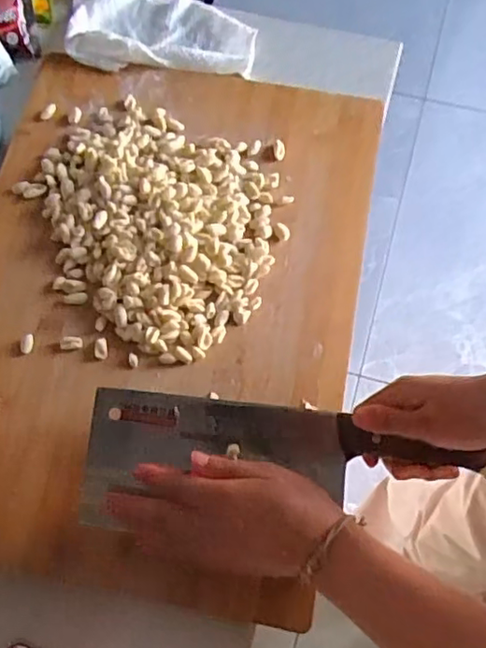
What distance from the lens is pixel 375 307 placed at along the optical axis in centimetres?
143.7

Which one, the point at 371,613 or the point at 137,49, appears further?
the point at 137,49

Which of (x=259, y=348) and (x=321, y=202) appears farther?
(x=321, y=202)

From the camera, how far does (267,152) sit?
59.6 cm

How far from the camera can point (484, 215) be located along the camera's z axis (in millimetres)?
1687

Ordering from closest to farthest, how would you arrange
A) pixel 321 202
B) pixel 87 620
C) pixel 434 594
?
pixel 434 594 → pixel 87 620 → pixel 321 202

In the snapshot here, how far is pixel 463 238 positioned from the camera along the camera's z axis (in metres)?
1.62

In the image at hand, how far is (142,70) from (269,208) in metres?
0.21

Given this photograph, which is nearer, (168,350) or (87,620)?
(87,620)

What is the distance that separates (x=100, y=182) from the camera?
543 mm

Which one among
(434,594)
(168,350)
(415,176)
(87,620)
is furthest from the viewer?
(415,176)

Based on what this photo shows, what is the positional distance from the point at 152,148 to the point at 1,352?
0.778ft

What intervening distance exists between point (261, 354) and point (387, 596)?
8.43 inches

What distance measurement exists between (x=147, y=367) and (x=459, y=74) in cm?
199.4

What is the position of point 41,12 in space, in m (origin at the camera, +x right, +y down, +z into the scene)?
(-0.220, -0.335, 0.680)

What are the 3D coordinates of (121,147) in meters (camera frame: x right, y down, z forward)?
(-0.114, -0.162, 0.571)

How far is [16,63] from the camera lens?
0.66 metres

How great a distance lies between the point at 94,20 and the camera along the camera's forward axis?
0.69 m

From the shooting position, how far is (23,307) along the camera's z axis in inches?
19.70

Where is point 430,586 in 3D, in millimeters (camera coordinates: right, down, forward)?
(110, 154, 346)

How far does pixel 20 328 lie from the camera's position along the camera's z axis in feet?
1.61

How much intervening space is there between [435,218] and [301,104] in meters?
1.09

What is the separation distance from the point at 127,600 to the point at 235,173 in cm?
38.3
